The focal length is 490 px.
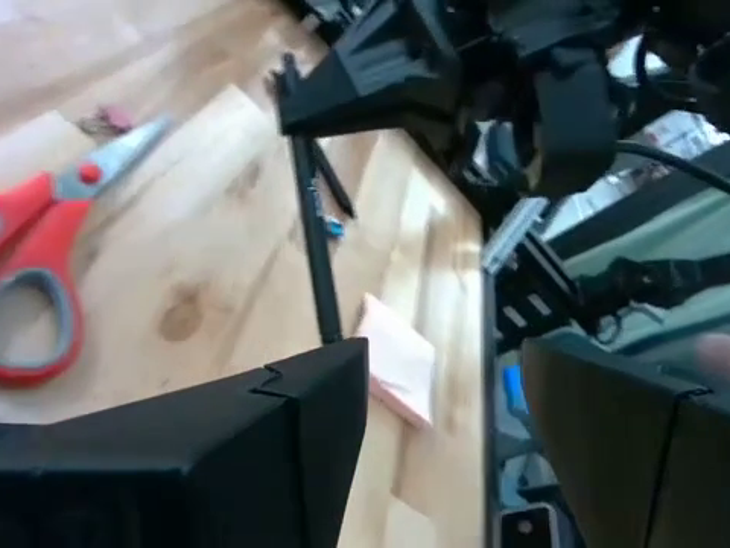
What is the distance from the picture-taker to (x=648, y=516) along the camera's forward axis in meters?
0.065

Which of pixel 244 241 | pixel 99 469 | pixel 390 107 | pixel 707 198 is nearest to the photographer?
pixel 99 469

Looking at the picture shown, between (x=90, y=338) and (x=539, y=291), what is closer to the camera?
(x=90, y=338)

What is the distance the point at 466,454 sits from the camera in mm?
365

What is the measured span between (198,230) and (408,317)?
0.181 meters

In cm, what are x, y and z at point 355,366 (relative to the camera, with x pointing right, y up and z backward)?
(-0.2, -1.8, -9.4)

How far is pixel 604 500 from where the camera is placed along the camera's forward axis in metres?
0.076

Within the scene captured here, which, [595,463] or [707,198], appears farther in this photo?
[707,198]

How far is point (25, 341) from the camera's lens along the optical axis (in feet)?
0.650

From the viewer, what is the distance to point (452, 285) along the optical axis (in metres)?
0.485

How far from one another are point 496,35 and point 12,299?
8.38 inches

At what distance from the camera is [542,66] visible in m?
0.174

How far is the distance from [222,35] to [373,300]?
24.4cm

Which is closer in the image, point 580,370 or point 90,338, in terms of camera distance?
point 580,370

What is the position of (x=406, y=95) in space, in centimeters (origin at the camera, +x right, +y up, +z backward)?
(1.7, 7.3, -20.0)

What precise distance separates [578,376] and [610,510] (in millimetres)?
22

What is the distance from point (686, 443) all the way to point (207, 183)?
29.6 centimetres

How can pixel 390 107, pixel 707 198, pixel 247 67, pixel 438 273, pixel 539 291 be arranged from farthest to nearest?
pixel 707 198 → pixel 539 291 → pixel 438 273 → pixel 247 67 → pixel 390 107

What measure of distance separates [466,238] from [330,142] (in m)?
0.206

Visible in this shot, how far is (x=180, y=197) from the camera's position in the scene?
289 mm

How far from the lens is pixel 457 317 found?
458mm

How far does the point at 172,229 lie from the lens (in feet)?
0.898

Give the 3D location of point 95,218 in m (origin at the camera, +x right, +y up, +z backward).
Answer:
(-0.127, 0.026, -0.245)
